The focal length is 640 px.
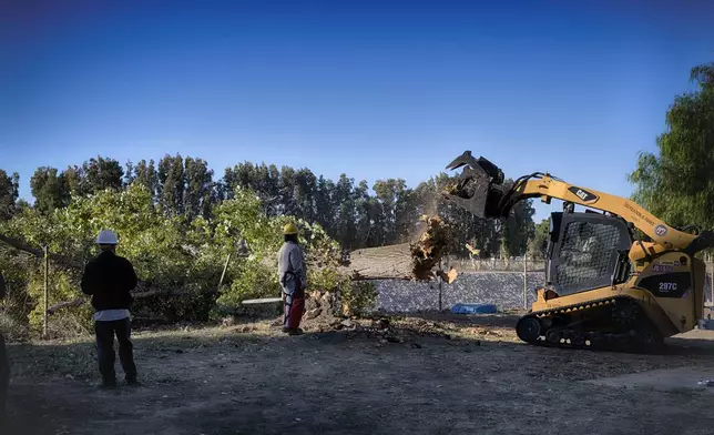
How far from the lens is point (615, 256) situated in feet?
33.6

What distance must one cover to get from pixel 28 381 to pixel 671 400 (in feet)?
22.3

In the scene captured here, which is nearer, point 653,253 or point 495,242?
point 653,253

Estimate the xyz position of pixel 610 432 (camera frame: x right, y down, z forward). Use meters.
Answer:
(2.07, 1.75, 5.25)

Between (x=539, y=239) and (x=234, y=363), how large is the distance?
162 ft

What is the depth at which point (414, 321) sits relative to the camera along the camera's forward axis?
41.4 feet

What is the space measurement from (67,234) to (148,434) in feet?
30.6

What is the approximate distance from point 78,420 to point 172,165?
45.5 m

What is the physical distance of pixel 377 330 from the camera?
10625 millimetres

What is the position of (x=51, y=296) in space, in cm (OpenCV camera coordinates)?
(-594, 154, 1250)

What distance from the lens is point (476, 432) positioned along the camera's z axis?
523 cm

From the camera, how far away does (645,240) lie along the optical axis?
33.6 feet

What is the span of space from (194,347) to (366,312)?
5032 mm

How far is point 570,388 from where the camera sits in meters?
7.01

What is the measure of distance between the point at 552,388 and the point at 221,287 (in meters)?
8.57

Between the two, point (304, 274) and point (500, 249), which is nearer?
point (304, 274)

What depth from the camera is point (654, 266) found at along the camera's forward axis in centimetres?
992

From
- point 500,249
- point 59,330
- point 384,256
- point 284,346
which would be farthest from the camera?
point 500,249

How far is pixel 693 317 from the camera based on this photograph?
984 centimetres

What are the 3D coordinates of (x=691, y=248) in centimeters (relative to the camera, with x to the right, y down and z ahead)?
(510, 47, 980)

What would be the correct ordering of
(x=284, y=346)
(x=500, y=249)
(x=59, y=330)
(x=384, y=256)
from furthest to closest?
(x=500, y=249)
(x=384, y=256)
(x=59, y=330)
(x=284, y=346)

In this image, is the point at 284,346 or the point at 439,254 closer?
the point at 284,346

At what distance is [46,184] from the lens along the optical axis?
44.9 m
